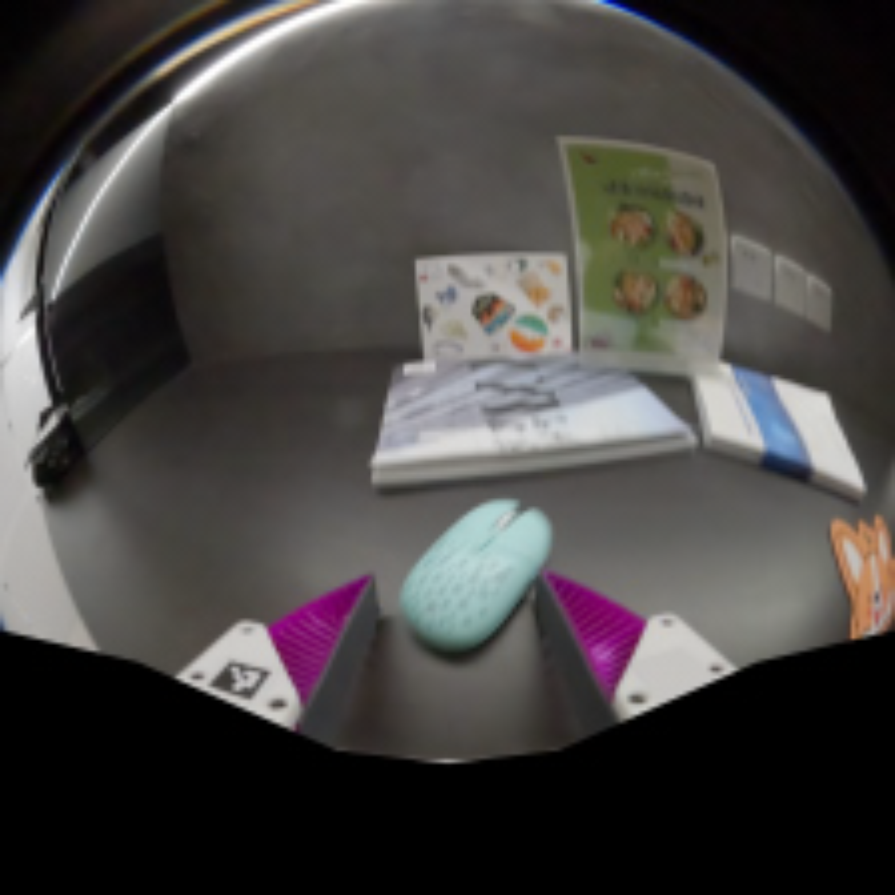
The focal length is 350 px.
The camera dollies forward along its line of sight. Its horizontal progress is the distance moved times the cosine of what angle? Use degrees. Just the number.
36

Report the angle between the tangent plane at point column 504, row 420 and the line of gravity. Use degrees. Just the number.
89

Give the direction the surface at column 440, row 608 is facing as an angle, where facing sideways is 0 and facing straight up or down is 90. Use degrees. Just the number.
57

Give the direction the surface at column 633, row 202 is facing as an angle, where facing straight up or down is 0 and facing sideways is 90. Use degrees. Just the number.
90

